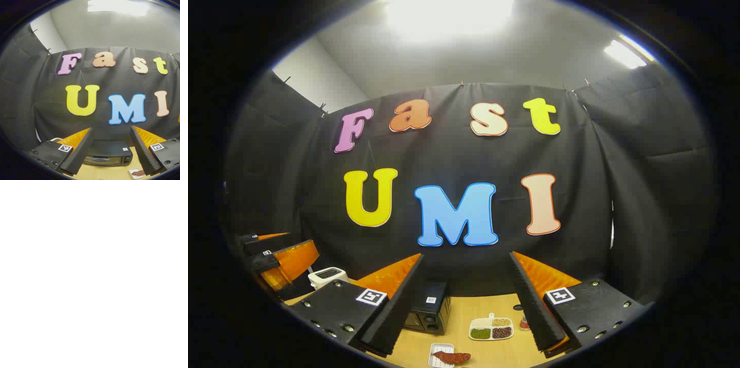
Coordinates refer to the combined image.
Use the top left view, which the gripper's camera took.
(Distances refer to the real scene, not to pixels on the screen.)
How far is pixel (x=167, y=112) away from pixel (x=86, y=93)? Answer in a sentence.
They're about 908 millimeters apart.
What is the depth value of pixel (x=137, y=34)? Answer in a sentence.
It's roughly 1203 millimeters from the lens.
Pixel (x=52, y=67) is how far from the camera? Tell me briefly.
About 1004 millimeters.
